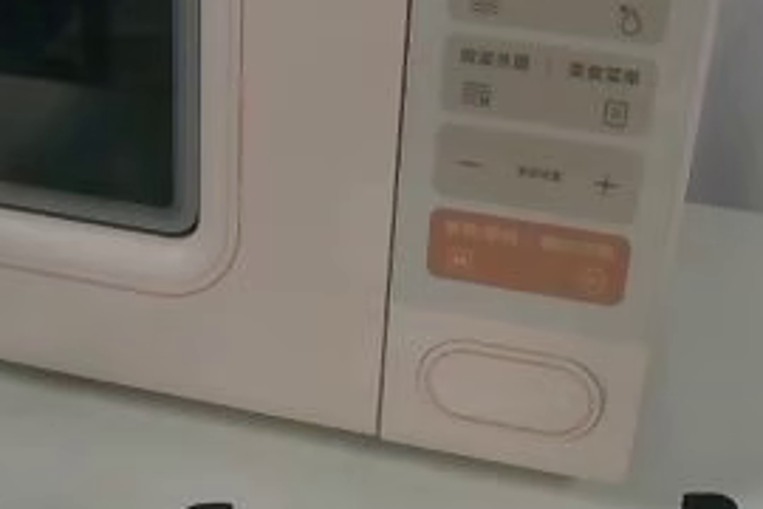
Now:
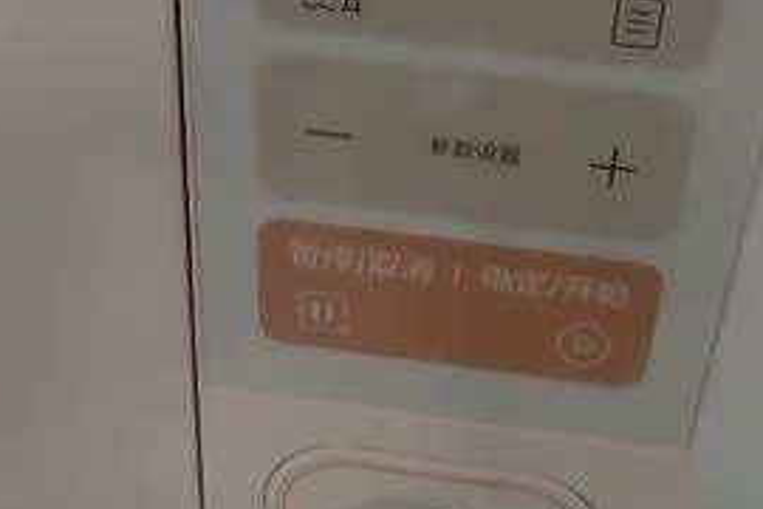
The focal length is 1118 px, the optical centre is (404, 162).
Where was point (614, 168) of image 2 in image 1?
[605, 185]
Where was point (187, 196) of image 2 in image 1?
[396, 195]
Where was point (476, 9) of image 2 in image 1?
[542, 106]
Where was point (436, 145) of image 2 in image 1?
[521, 171]
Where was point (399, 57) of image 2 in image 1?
[506, 127]
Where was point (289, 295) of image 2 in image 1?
[443, 250]
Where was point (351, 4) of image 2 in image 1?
[485, 101]
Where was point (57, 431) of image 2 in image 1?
[307, 332]
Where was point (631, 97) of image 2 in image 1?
[613, 149]
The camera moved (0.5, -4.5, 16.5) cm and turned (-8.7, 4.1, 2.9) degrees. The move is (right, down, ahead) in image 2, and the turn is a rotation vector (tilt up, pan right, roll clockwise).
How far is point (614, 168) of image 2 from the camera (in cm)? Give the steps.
Match in image 1: (605, 185)
Lens distortion: small
Without the rotation = (605, 185) rotated by (8.7, -4.1, -2.9) degrees = (521, 7)
Parallax in y = 7 − 168 = -161 px
Pixels from centre = 7 − 162 = -155 px
Depth = (focal length × move down − pixels from centre × move ahead) / parallax = (1118 × (-4.5) − (-155) × 16.5) / (-161) = (-5031 − (-2557.5)) / (-161) = -2473.5 / (-161) = 15.4 cm
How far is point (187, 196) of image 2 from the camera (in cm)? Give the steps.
Match in image 1: (396, 195)
Lens distortion: small
Without the rotation = (396, 195) rotated by (8.7, -4.1, -2.9) degrees = (313, 27)
Parallax in y = 27 − 196 = -169 px
Pixels from centre = 27 − 162 = -135 px
Depth = (focal length × move down − pixels from centre × move ahead) / parallax = (1118 × (-4.5) − (-135) × 16.5) / (-169) = (-5031 − (-2227.5)) / (-169) = -2803.5 / (-169) = 16.6 cm
